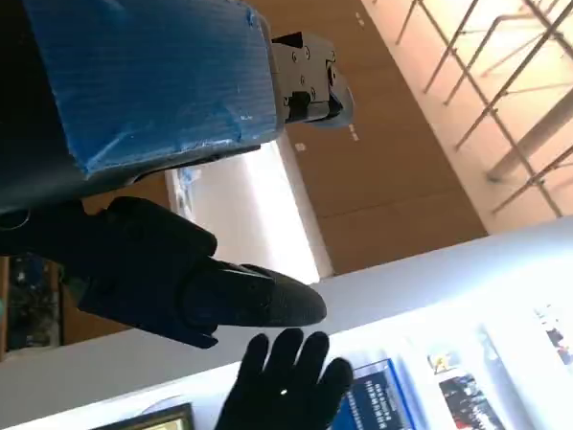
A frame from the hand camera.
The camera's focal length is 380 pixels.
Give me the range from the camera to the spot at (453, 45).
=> 107.4 inches
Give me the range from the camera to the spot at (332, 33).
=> 102.2 inches
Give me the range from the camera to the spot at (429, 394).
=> 40.1 inches
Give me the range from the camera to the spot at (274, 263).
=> 77.8 inches
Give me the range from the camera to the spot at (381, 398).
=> 40.2 inches
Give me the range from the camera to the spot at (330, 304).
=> 38.1 inches
